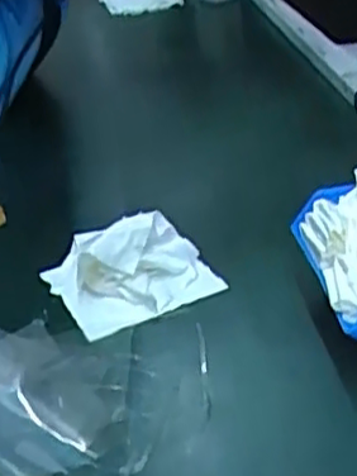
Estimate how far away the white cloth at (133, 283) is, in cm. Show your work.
Edges: (55, 295), (191, 242)
Actual span ≈ 10.3 cm
Span in the image = sqrt((191 - 55)^2 + (295 - 242)^2) = 146 px
Focal length ≈ 800 px
Distance from the camera = focal length * actual span / span in the image = 800 * 10.3 / 146 = 56.4 cm
